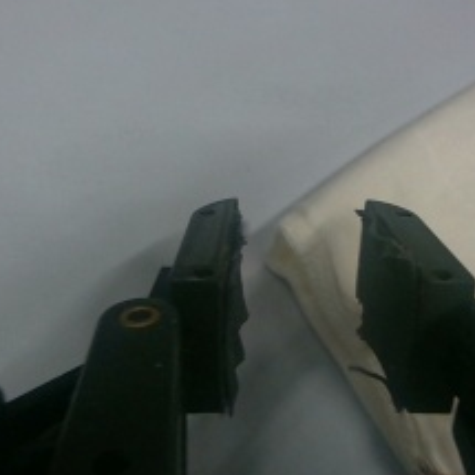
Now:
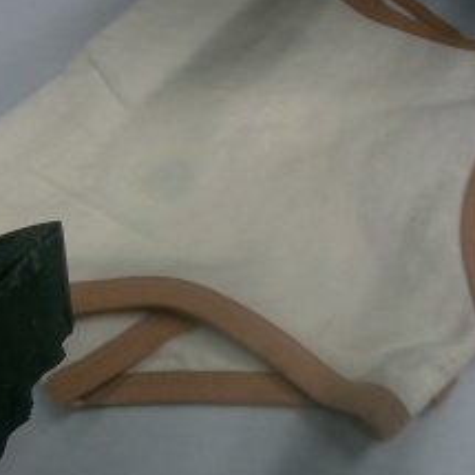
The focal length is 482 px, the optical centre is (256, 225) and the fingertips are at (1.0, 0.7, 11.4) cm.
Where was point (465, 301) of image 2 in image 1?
out of view
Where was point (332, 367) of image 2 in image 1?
out of view
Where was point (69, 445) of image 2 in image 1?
out of view
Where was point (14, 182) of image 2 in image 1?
[459, 231]
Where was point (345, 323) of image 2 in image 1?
out of view
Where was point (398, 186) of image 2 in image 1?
out of view
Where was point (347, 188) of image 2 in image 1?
out of view
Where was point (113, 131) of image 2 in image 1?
out of view
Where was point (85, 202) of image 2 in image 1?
out of view
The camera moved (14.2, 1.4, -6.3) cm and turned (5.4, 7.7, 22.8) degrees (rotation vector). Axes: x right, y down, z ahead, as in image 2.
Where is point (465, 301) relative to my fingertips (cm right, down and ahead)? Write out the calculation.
Match in image 1: out of view, so can't triangulate
Estimated depth ≈ 17.3 cm
Right of the camera = (x - centre x) · depth / focal length = (465 - 256) · 17.3 / 482 = 7.5 cm
Down from the camera = (y - centre y) · depth / focal length = (301 - 225) · 17.3 / 482 = 2.7 cm
From the fingertips = (right, down, depth) - fingertips = (7.5, 2.7, 17.3) - (1.0, 0.7, 11.4) = (6.5, 2.0, 5.9) cm
Between the fingers? no
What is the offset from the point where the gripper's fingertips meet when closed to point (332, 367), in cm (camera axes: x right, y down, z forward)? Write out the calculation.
Match in image 1: out of view, so can't triangulate
Estimated depth ≈ 16.0 cm
Right of the camera = (x - centre x) · depth / focal length = (332 - 256) · 16.0 / 482 = 2.5 cm
Down from the camera = (y - centre y) · depth / focal length = (367 - 225) · 16.0 / 482 = 4.7 cm
From the fingertips = (right, down, depth) - fingertips = (2.5, 4.7, 16.0) - (1.0, 0.7, 11.4) = (1.5, 4.0, 4.6) cm
Between the fingers? no
